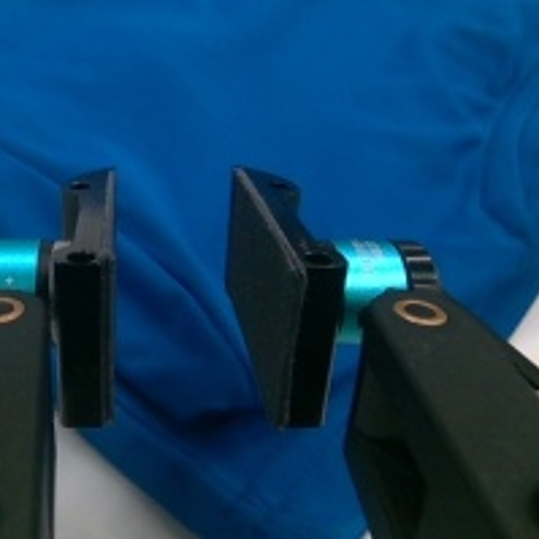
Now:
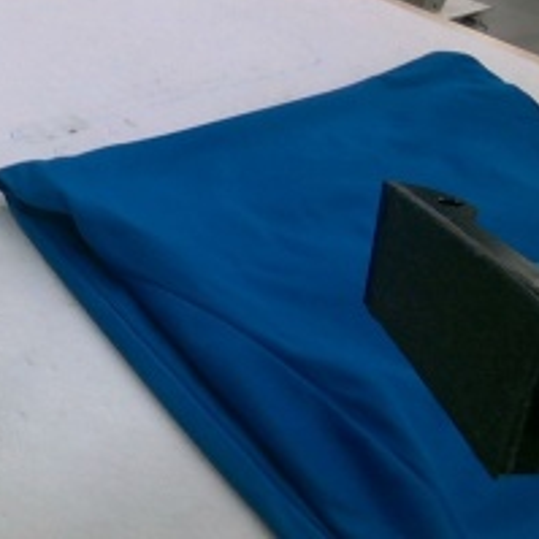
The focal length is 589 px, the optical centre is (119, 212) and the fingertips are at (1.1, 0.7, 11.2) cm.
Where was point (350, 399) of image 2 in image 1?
[149, 253]
